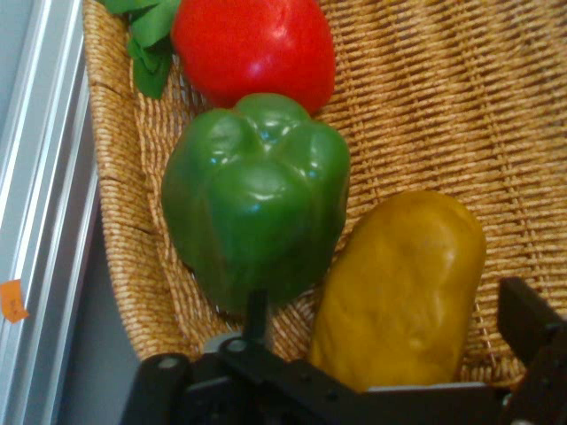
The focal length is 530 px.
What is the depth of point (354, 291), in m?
0.20
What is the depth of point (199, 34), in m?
0.23
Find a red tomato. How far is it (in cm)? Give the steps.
Position in the image: (252, 49)
Opposite edges: (180, 57), (334, 57)
Size in pixels = 334 - 180 = 154 px
True size: about 7.0 cm
Distance from the camera = focal length * true size / size in pixels = 530 * 7.0 / 154 = 24.1 cm
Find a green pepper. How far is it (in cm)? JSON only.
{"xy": [258, 199], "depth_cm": 18.1}
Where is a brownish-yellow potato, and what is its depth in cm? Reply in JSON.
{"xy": [403, 287], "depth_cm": 19.3}
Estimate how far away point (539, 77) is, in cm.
24.4
